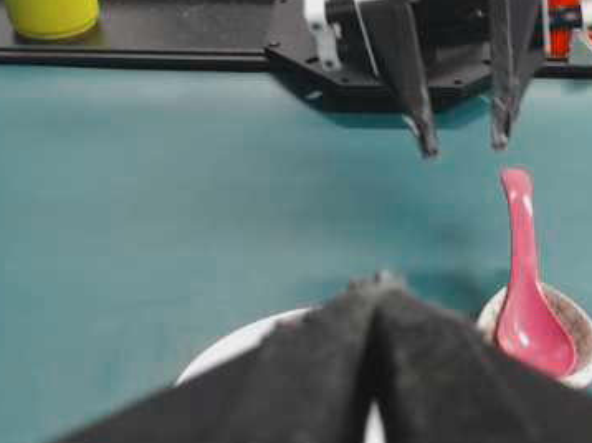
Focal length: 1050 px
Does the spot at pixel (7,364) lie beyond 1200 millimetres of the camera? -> No
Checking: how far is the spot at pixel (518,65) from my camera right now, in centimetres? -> Measured from the camera, the spot at pixel (518,65) is 49.6 centimetres away.
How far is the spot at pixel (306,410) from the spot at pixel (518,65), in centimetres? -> The Euclidean distance from the spot at pixel (306,410) to the spot at pixel (518,65) measures 43.8 centimetres.
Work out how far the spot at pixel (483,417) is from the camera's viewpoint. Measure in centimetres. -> The spot at pixel (483,417) lies at roughly 7.7 centimetres from the camera.
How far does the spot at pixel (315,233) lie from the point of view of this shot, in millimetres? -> Measured from the camera, the spot at pixel (315,233) is 627 millimetres away.
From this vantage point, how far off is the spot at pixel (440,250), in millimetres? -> Relative to the camera, the spot at pixel (440,250) sits at a depth of 610 millimetres.
